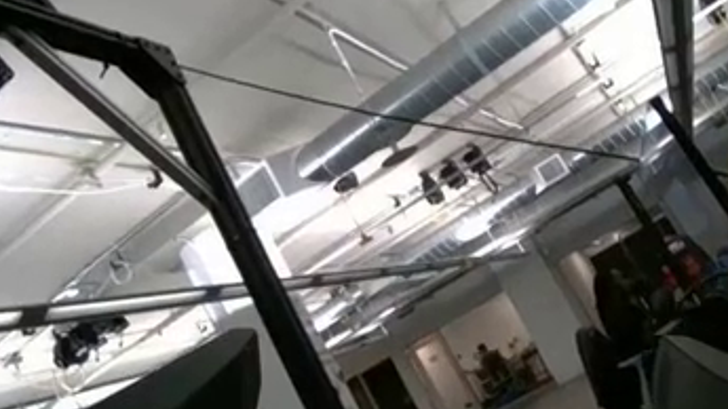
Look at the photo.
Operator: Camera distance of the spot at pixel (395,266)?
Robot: 5.20 m, roughly.
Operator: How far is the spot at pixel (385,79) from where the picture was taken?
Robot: 4.02 m or so.
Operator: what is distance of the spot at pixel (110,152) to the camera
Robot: I'd estimate 3.37 m.
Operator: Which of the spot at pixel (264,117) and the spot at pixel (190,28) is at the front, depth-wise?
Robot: The spot at pixel (190,28) is closer to the camera.
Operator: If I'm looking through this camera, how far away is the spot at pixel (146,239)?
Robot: Estimated at 3.87 m.
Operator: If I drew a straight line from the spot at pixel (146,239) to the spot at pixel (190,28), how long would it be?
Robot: I'd say 1.37 m.
